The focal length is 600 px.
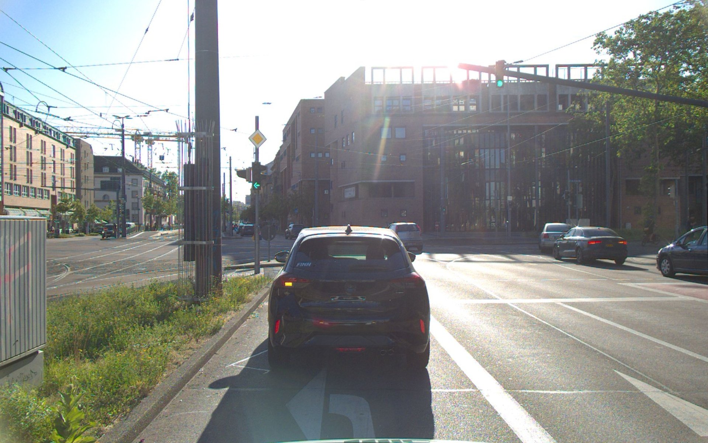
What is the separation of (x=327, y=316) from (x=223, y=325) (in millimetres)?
2720

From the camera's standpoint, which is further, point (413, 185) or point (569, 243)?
point (413, 185)

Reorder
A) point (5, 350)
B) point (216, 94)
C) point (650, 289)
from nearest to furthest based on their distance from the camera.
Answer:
point (5, 350) → point (216, 94) → point (650, 289)

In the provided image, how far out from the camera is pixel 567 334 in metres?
8.22

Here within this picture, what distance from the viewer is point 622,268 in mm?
20297

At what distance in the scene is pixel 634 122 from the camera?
1590 inches

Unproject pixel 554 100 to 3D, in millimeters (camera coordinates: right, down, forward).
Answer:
(24750, -14216, 75668)

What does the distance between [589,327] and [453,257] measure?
17048 mm

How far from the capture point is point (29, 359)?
4.83 metres

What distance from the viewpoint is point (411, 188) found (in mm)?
76634

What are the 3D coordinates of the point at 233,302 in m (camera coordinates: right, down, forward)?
(-2.18, 1.39, 10.33)

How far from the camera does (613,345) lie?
24.7 ft

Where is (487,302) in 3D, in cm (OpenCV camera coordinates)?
(245, 156, 1146)

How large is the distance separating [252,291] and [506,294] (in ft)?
17.8

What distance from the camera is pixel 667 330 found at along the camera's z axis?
28.6ft

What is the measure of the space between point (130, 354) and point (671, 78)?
1576 inches

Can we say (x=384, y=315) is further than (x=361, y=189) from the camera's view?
No

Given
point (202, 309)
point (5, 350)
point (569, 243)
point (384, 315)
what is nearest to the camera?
point (5, 350)

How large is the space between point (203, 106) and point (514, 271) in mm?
11625

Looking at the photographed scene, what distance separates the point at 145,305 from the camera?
9831 millimetres

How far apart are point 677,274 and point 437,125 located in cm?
5856

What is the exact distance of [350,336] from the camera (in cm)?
566

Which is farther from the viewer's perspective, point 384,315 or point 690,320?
point 690,320
